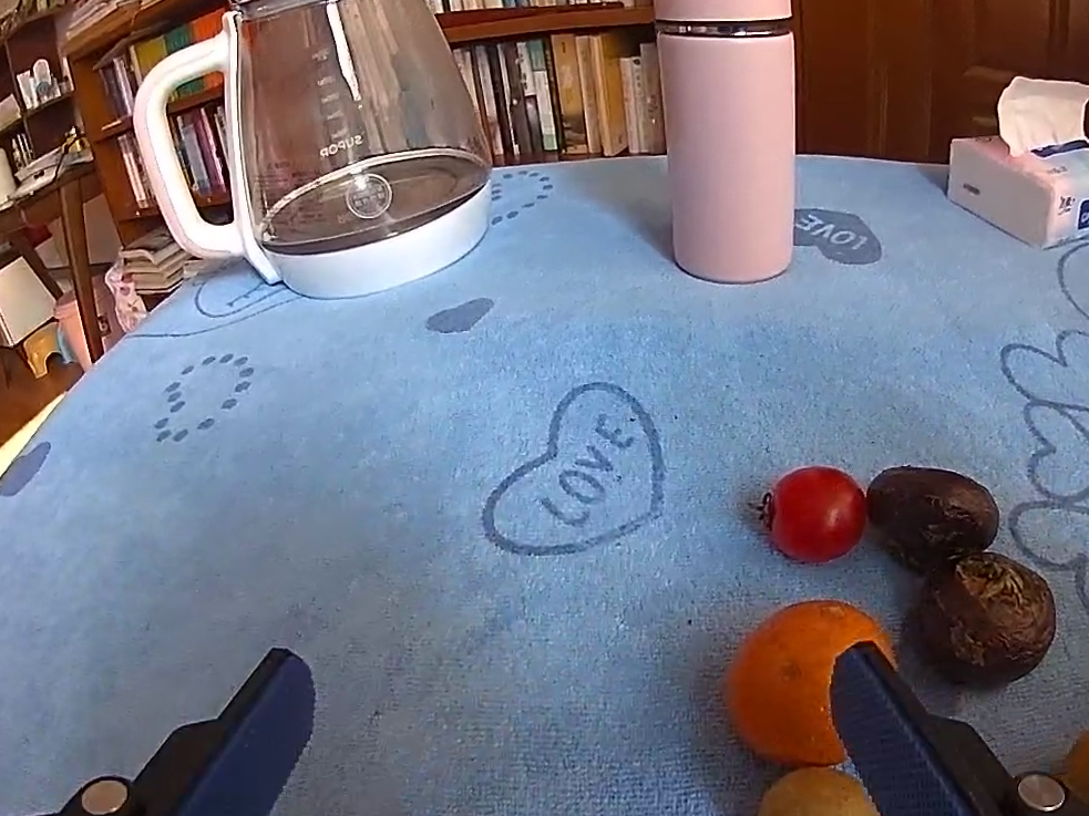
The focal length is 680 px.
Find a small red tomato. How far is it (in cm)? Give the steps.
Pixel: (814, 513)
Edges: (795, 470), (837, 556)
Span in the image = sqrt((837 - 795)**2 + (556 - 470)**2) = 96 px
True span ~ 2.8 cm
Depth = focal length * true span / span in the image = 680 * 2.8 / 96 = 19.8 cm
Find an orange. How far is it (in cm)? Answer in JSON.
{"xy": [778, 678], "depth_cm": 13.8}
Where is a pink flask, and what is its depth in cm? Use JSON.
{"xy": [722, 13], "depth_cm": 24.3}
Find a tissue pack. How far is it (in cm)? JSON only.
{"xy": [1055, 193], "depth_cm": 31.5}
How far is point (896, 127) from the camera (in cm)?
100.7
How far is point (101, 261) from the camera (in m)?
1.737
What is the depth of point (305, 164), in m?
0.325
